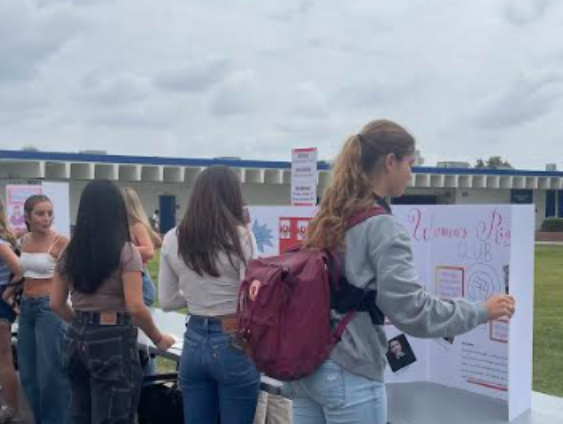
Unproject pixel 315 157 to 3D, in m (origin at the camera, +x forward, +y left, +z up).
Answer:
(6.21, -0.25, 0.39)

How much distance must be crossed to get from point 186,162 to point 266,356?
1600 inches

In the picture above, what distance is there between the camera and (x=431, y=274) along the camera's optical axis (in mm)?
3839

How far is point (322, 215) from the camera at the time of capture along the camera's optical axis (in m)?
2.96

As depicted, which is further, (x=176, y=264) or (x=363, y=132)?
(x=176, y=264)

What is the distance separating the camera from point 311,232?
300 centimetres

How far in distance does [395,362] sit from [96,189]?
1643mm

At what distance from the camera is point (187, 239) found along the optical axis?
362cm

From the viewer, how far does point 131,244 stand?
4227mm

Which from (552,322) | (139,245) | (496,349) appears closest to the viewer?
(496,349)

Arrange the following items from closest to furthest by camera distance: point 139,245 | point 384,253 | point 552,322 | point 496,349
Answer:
point 384,253 < point 496,349 < point 139,245 < point 552,322

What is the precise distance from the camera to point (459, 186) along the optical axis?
5265 cm

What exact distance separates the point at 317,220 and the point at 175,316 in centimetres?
431

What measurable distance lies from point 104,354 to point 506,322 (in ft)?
6.17

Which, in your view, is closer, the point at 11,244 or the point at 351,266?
the point at 351,266

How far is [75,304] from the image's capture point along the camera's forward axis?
4104 millimetres

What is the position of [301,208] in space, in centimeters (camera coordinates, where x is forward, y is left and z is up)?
(513, -12, 2)

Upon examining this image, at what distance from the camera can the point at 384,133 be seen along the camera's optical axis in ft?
9.78

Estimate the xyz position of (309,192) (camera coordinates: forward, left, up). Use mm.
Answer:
(6444, -214, 141)

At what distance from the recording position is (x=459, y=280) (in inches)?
145

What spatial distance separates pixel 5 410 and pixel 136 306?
9.38ft

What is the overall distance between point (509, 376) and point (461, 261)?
1.85 feet

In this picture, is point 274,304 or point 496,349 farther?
point 496,349
